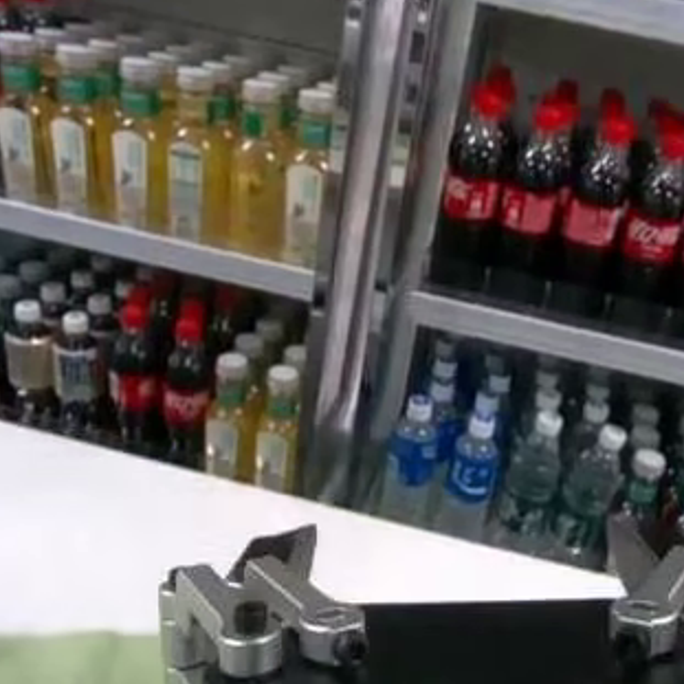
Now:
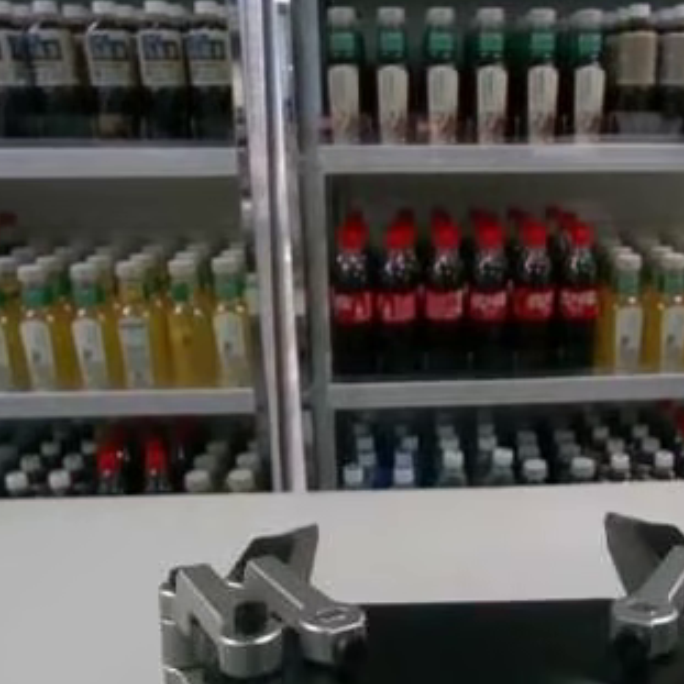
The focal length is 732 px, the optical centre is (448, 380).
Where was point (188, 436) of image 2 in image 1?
[236, 305]
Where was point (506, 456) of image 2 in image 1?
[617, 438]
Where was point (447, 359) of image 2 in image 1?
[575, 296]
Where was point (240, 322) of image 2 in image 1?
[320, 182]
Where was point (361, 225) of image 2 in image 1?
[507, 88]
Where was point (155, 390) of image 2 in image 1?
[199, 244]
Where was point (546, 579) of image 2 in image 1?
out of view
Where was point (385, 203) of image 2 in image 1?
[544, 65]
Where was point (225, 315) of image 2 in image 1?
[303, 168]
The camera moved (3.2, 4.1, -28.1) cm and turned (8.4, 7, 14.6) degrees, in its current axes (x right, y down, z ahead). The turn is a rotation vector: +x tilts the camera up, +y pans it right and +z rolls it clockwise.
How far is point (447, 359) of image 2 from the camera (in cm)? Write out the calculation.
Same point in image 1: (575, 296)
Lens distortion: small
Without the rotation = (575, 296) rotated by (-8.4, -7, -14.6) degrees = (473, 386)
Disparity in y = 386 - 359 = 27 px
Pixels from centre = 386 - 380 = 6 px
Depth = (focal length × move down - pixels from centre × move ahead) / disparity = (732 × 4.1 - 6 × (-28.1)) / 27 = (3001.2 - (-168.6)) / 27 = 3169.8 / 27 = 117.4 cm
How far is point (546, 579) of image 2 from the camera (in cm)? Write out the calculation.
Same point in image 1: out of view, so can't triangulate
Estimated depth ≈ 49.6 cm
